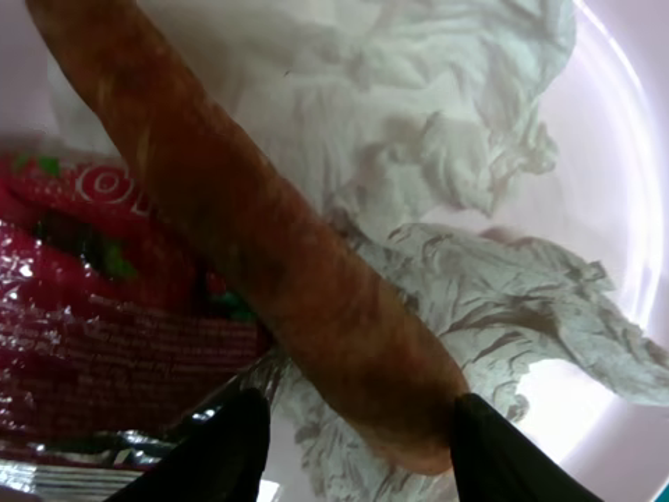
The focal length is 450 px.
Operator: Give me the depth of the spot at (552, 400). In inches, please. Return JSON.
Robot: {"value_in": 5.0}
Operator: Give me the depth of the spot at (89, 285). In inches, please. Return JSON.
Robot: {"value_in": 3.3}
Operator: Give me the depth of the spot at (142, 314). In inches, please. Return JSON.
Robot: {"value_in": 3.4}
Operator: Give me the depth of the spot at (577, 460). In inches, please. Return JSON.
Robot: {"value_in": 5.1}
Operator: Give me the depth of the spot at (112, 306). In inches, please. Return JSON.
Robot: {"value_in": 3.4}
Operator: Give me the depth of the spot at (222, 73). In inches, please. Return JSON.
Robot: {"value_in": 3.6}
